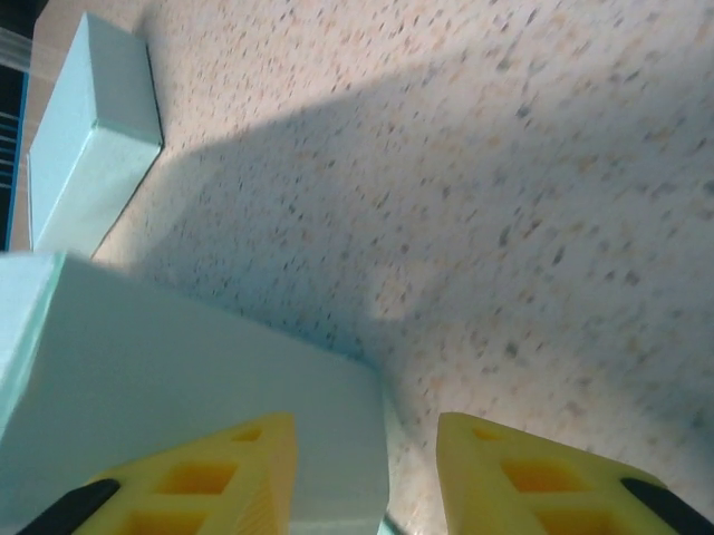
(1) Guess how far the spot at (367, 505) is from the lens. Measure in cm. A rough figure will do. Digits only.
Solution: 13
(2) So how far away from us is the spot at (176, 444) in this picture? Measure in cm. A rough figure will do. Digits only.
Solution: 9
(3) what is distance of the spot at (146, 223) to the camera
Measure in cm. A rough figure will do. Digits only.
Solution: 29
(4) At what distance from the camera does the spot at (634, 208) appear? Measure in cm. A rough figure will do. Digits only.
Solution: 10
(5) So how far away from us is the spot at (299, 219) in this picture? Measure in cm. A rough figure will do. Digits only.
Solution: 19
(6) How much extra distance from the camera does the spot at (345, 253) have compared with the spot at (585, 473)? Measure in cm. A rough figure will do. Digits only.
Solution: 10
